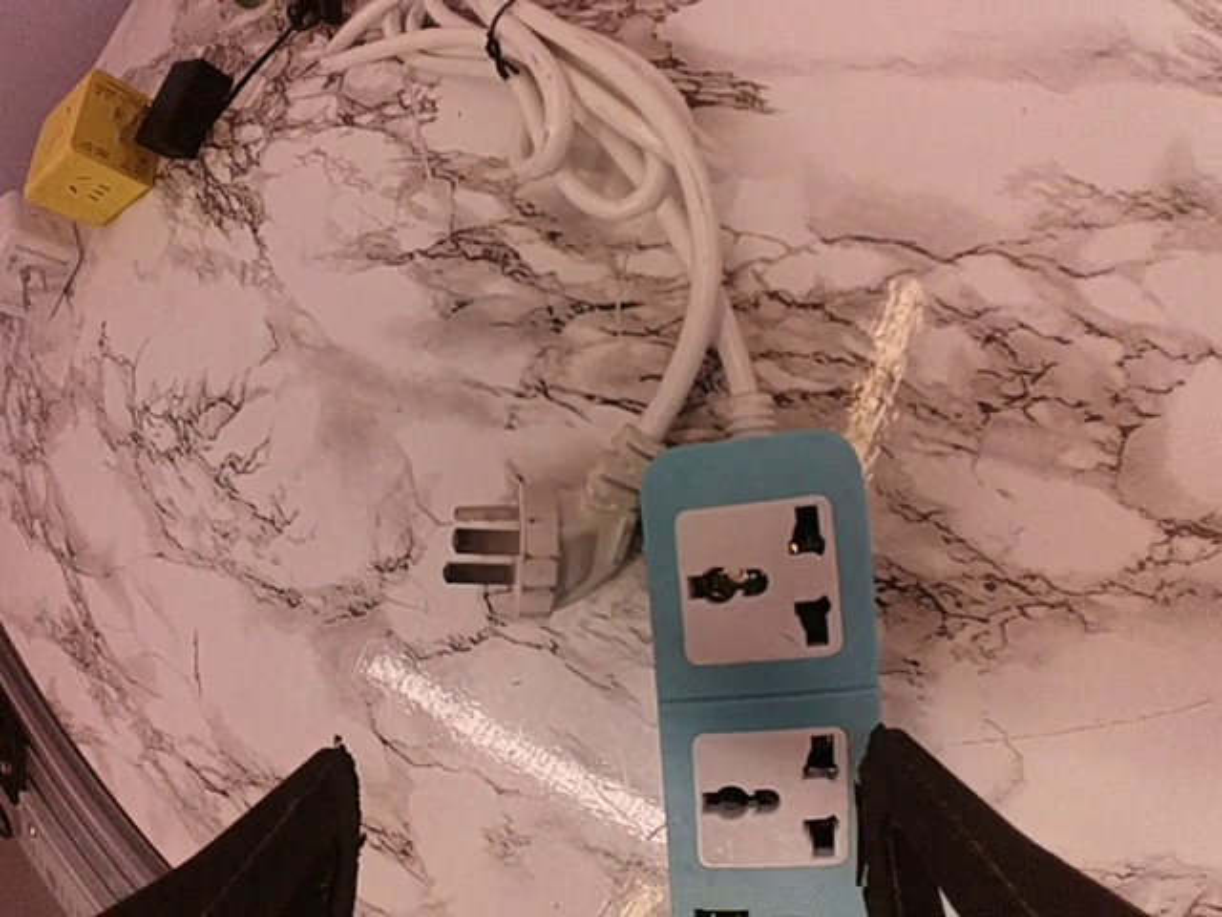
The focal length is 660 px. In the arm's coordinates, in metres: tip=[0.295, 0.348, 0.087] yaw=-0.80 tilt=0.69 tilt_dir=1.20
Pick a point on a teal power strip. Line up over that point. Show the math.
Teal power strip: at (757, 524)
Where the gripper would land: (668, 720)
Error right in the image ~ 0.020 m
Error up in the image ~ 0.042 m
Image right, in the arm's axes = (cos(yaw), sin(yaw)) = (cos(-0.80), sin(-0.80)) = (0.697, -0.717)
Image up, in the arm's axes = (-sin(yaw), cos(yaw)) = (0.717, 0.697)
Move = error right * image right + error up * image up = 0.020 * (0.697, -0.717) + 0.042 * (0.717, 0.697) = (0.044, 0.015) m
New position = tip + move = (0.295, 0.348) + (0.044, 0.015) = (0.339, 0.363) m
Length of the move = sqrt(0.044**2 + 0.015**2) = 0.046 m
Lined up before the move (within 0.02 m)? 0.046 >= 0.02, so no
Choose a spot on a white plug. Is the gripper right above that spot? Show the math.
White plug: at (41, 247)
Where the gripper would land: (668, 720)
Error right in the image ~ -0.355 m
Error up in the image ~ 0.203 m
Image right, in the arm's axes = (cos(yaw), sin(yaw)) = (cos(-0.80), sin(-0.80)) = (0.697, -0.717)
Image up, in the arm's axes = (-sin(yaw), cos(yaw)) = (0.717, 0.697)
Move = error right * image right + error up * image up = -0.355 * (0.697, -0.717) + 0.203 * (0.717, 0.697) = (-0.102, 0.396) m
New position = tip + move = (0.295, 0.348) + (-0.102, 0.396) = (0.193, 0.744) m
Length of the move = sqrt((-0.102)**2 + 0.396**2) = 0.409 m
Lined up (within 0.02 m)? 0.409 >= 0.02, so no
